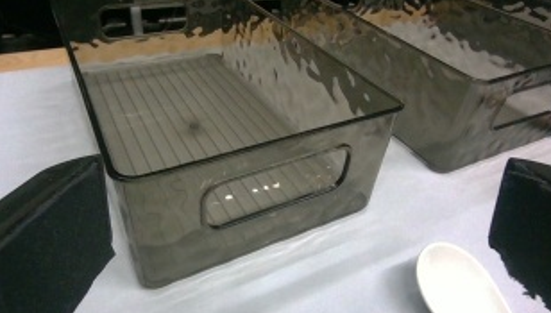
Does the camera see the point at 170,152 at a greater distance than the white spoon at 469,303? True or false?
true
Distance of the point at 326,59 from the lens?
approximately 264 millimetres
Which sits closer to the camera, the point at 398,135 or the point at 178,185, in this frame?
the point at 178,185
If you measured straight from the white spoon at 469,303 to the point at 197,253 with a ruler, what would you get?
approximately 138 millimetres
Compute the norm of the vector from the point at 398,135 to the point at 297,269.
approximately 155 millimetres
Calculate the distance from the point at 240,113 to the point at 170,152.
approximately 75 millimetres
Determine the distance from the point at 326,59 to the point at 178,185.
approximately 148 millimetres
